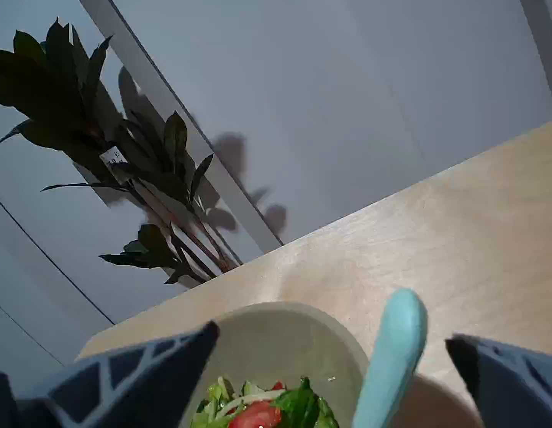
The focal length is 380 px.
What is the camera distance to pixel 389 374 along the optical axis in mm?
86

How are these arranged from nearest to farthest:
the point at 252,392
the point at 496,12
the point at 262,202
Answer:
the point at 252,392 < the point at 496,12 < the point at 262,202

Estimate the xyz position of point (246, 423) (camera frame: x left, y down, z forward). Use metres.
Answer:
(0.017, 0.105, 0.181)

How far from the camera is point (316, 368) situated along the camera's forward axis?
194 mm

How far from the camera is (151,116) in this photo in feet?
4.808

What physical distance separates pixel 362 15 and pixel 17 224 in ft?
6.917

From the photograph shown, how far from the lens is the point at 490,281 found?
24.7 centimetres

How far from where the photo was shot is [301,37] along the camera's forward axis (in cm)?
140.2

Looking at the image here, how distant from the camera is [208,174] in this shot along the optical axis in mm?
1566

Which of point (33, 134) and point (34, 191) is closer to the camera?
point (33, 134)

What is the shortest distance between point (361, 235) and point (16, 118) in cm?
201.5

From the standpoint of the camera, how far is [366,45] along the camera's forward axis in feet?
4.363

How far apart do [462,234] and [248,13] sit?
137.2 cm

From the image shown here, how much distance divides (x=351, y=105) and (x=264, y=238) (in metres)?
0.702

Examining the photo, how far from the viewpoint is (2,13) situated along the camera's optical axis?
1.378 m

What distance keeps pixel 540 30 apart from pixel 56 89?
5.638 ft

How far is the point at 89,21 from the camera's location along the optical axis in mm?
1345

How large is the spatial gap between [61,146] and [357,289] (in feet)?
4.281

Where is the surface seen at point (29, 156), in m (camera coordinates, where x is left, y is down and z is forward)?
(1.255, -0.296, 1.892)

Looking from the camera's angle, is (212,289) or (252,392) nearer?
(252,392)

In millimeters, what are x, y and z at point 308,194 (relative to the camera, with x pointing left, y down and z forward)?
(-140, -90, 1708)

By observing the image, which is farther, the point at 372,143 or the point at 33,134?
the point at 372,143

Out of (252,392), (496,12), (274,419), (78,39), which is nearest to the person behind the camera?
(274,419)
